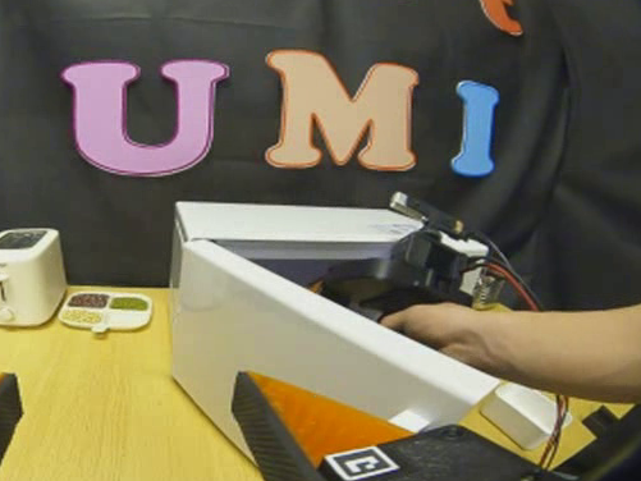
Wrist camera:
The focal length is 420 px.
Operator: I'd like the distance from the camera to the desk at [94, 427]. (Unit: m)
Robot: 0.354 meters
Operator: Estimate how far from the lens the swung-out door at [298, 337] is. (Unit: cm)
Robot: 29.5 centimeters
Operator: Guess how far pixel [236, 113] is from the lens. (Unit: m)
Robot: 0.724 meters
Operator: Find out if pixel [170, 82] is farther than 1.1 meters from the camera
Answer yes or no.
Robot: no
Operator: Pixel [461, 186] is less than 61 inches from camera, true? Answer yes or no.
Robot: yes
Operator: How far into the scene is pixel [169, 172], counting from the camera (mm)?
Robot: 713 millimeters
